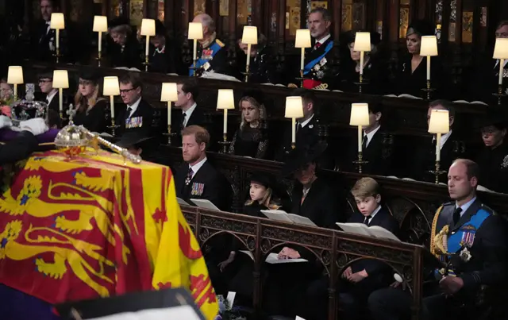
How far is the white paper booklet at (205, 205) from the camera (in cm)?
829.7
